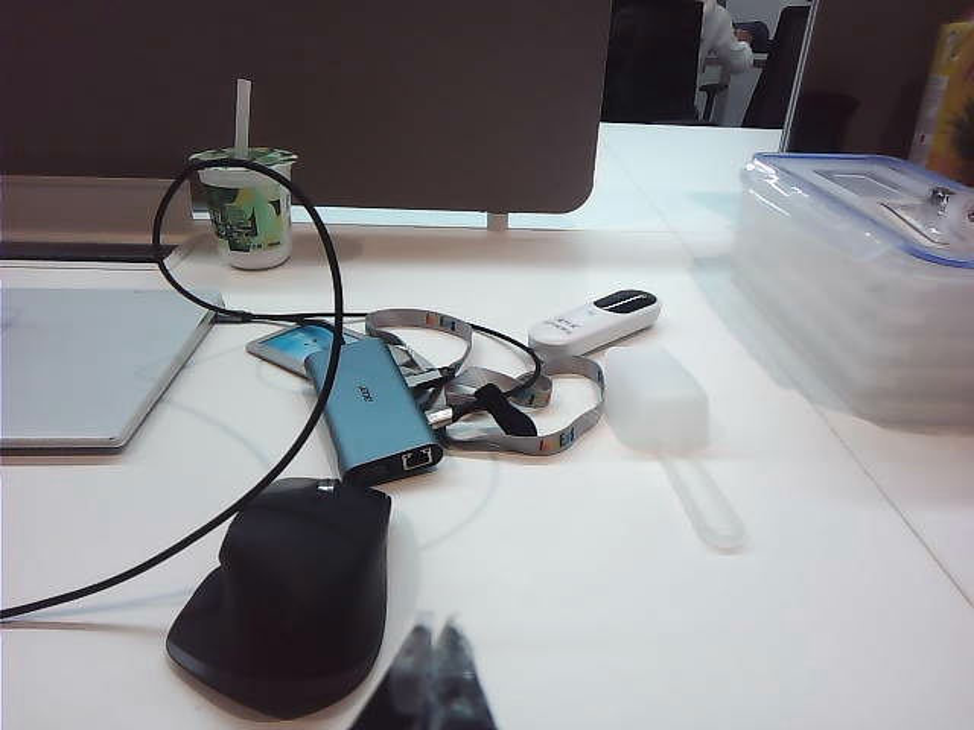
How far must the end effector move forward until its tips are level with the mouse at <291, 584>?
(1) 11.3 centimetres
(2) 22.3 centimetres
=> 1
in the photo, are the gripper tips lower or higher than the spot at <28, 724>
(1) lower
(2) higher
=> 2
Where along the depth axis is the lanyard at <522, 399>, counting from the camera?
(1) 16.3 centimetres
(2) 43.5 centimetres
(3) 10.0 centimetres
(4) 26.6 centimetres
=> 2
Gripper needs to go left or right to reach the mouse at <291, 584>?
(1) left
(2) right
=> 1
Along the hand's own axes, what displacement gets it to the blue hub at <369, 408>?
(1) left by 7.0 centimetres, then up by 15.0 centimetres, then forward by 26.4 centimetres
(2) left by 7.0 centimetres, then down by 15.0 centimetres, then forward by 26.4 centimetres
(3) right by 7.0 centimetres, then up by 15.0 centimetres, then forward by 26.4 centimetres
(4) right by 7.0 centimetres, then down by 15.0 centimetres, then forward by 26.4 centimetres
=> 2
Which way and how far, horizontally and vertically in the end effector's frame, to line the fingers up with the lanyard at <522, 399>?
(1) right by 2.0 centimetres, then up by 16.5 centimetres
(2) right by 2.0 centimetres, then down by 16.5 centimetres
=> 2
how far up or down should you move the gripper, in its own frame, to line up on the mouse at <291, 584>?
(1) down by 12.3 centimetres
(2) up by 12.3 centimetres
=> 1
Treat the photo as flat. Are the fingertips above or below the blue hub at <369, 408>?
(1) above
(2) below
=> 2
